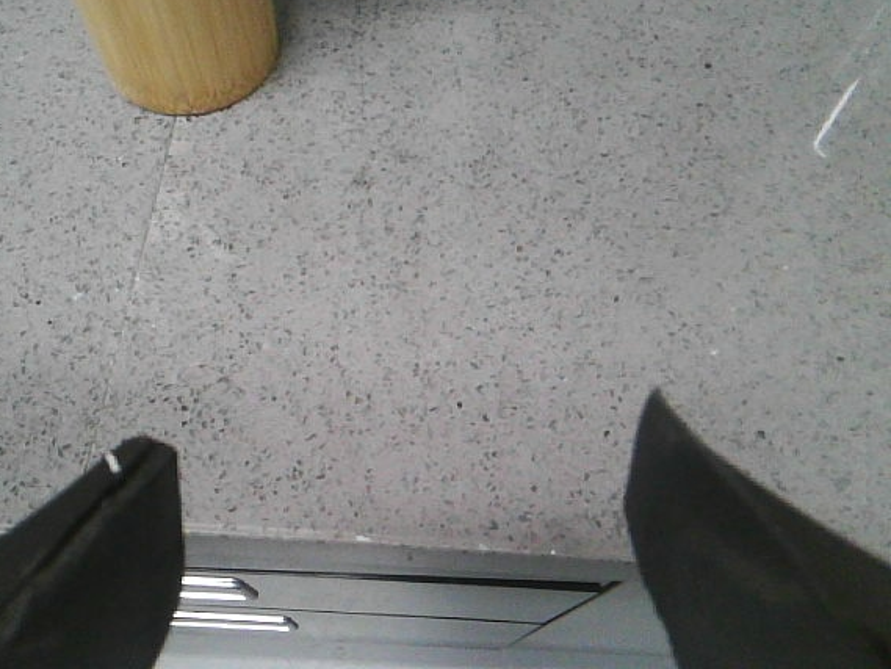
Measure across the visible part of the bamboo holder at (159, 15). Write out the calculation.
True span ≈ 7.6 cm
Edge pixels: (83, 15), (273, 15)
Span in pixels = 273 - 83 = 190 px
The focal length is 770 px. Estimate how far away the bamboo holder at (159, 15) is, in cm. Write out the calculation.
Depth = focal length × true span / span in pixels = 770 × 7.6 / 190 = 30.8 cm
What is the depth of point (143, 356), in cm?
28.6
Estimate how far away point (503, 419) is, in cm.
27.1
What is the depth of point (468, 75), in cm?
35.0
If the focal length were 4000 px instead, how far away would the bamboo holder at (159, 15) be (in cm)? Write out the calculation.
Depth = focal length × true span / span in pixels = 4000 × 7.6 / 190 = 160.0 cm
